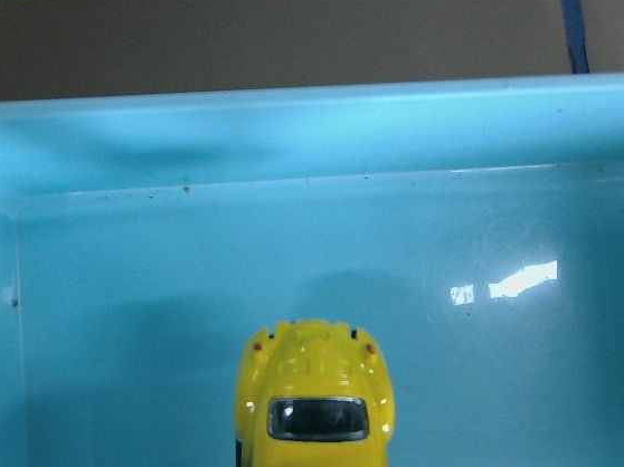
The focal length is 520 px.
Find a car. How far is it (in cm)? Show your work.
Position in the image: (314, 406)
Opposite edges: (235, 406), (394, 406)
Size in the image = 394 - 235 = 159 px
Real size ≈ 4.5 cm
Depth = focal length · real size / size in the image = 520 · 4.5 / 159 = 14.7 cm
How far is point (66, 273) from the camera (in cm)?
22.6
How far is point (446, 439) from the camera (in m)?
0.233
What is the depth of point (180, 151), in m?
0.174
